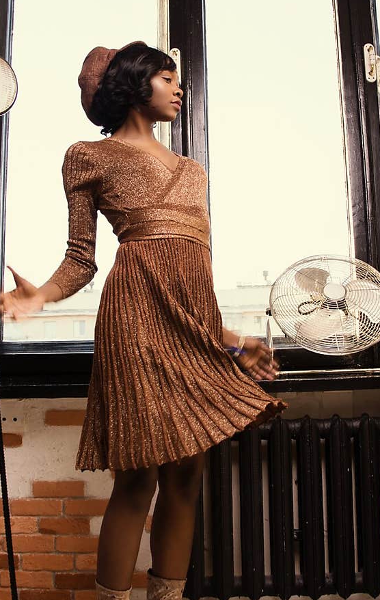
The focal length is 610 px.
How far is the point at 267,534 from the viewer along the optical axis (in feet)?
6.56

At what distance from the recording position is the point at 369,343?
1792mm

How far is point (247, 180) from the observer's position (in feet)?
7.51

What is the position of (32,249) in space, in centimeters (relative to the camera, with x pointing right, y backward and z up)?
(-58, -227, 18)

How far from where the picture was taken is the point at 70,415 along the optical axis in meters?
2.05

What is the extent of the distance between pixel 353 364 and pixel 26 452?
3.78 feet

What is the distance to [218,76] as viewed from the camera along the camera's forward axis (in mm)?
2347

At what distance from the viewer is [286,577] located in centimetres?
186

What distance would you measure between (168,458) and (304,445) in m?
0.71

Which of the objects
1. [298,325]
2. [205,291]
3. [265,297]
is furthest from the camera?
[265,297]

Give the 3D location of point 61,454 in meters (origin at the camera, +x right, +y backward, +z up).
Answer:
(-0.42, -2.04, -0.51)

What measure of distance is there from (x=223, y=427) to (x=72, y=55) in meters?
1.66

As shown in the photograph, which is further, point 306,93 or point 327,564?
point 306,93

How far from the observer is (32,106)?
2341mm

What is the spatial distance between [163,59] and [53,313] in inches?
39.9

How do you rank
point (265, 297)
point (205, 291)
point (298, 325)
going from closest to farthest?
point (205, 291) < point (298, 325) < point (265, 297)

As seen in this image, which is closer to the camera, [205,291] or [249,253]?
[205,291]

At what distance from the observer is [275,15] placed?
93.9 inches

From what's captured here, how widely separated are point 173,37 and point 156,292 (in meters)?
1.31

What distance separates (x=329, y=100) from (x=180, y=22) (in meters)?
0.64

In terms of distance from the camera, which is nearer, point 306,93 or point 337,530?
point 337,530

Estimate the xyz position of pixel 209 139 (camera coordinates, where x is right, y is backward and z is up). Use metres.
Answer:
(0.07, -2.32, 0.61)

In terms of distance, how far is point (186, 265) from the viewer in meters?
1.48
